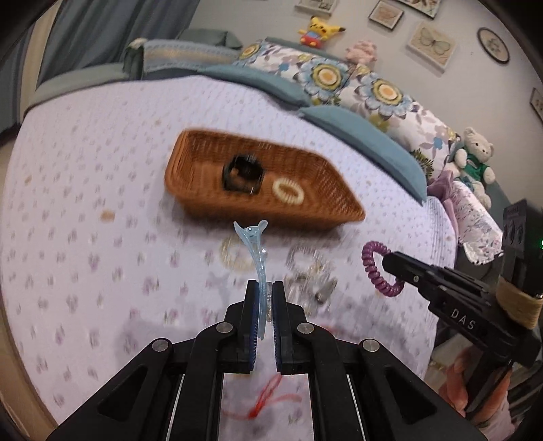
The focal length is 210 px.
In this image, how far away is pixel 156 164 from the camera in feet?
1.001

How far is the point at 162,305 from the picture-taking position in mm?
169

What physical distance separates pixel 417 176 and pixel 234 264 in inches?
32.25

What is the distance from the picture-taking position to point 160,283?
0.182 m

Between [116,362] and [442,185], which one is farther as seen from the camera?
[442,185]

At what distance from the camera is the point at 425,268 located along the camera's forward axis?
134 millimetres

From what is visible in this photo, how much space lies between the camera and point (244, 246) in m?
0.257

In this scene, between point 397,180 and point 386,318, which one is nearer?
point 386,318

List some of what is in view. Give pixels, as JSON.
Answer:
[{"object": "bedspread", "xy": [85, 170]}, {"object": "purple coil hair tie", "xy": [375, 268]}, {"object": "wicker basket", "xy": [305, 204]}, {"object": "cream coil tie", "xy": [288, 192]}, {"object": "pale blue hair clip", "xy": [256, 258]}, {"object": "red cord", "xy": [268, 400]}]

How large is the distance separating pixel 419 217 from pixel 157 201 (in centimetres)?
73.9

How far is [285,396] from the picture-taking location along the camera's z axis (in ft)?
0.473

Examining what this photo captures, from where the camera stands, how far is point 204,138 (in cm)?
32.2

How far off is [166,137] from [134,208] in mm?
229

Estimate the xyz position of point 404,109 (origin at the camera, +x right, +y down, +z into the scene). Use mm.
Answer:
(659, -587, 715)

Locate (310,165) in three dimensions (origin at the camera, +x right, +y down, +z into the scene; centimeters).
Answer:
(8.7, -13.5, 40.5)

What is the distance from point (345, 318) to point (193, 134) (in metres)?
0.354

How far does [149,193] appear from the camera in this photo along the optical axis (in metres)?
0.255

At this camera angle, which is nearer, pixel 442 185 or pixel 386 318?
pixel 386 318
